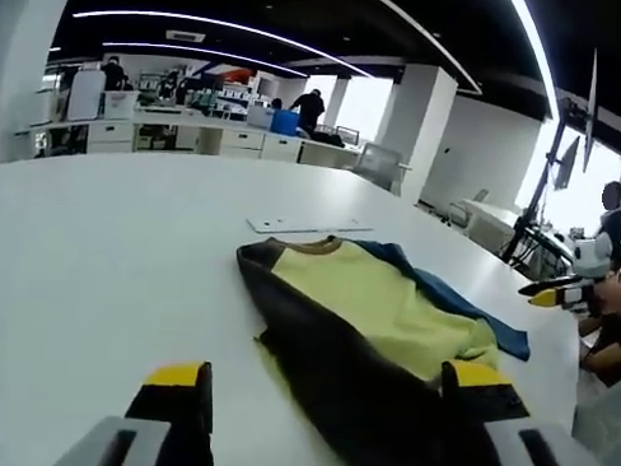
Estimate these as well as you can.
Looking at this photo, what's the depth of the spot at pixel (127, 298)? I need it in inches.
Roughly 9.2 in from the viewpoint.
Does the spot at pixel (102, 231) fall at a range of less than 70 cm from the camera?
Yes.
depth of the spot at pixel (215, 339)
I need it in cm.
Roughly 22.8 cm.
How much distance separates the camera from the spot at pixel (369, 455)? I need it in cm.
14.1 cm from the camera.
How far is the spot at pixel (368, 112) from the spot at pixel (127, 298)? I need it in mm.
Around 6137 mm, point to point.
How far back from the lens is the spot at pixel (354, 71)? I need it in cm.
567.7 cm, roughly.
